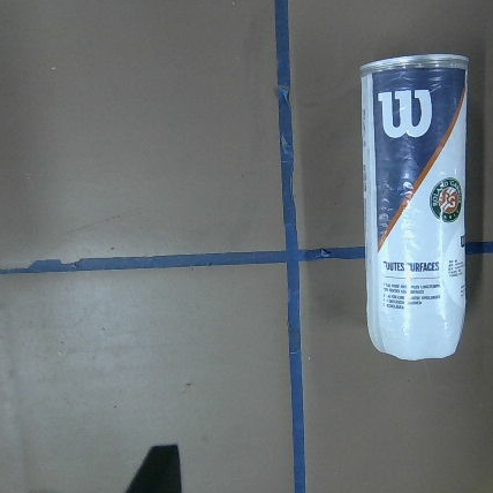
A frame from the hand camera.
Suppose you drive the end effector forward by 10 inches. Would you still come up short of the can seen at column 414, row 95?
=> no
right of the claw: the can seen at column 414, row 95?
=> yes
